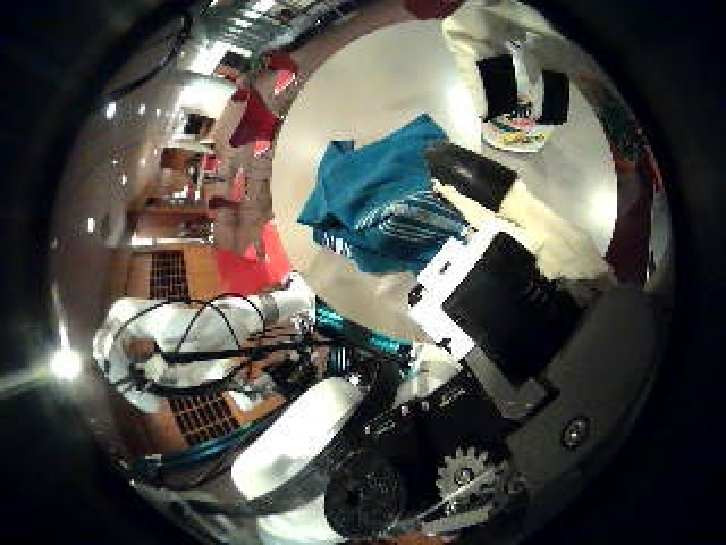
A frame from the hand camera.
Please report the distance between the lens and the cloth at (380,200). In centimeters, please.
22.4 cm
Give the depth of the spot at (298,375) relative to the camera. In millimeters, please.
506 mm
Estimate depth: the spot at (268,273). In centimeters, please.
125.2 cm
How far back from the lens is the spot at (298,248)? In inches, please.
18.4 in
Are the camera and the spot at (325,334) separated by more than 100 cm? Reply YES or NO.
NO
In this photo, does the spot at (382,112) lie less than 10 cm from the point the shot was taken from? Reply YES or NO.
NO
